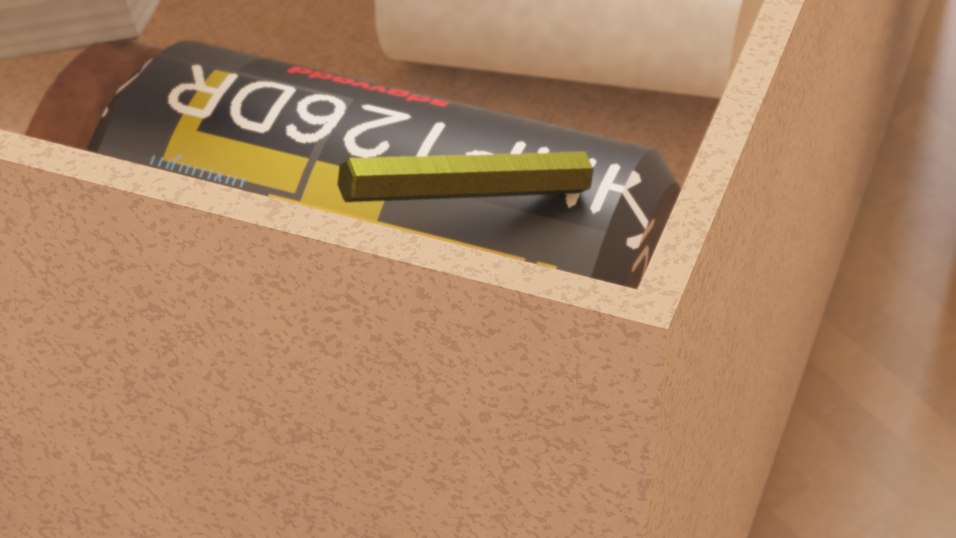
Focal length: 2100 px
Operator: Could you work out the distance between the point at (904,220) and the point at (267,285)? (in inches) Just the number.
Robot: 11.5
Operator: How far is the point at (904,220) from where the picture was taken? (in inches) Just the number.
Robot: 21.8
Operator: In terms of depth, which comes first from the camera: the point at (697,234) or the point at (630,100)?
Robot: point at (697,234)
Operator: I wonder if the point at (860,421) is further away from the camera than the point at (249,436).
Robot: Yes
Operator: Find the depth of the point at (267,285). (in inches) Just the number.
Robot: 11.7
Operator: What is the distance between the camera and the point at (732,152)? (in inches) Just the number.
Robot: 11.9
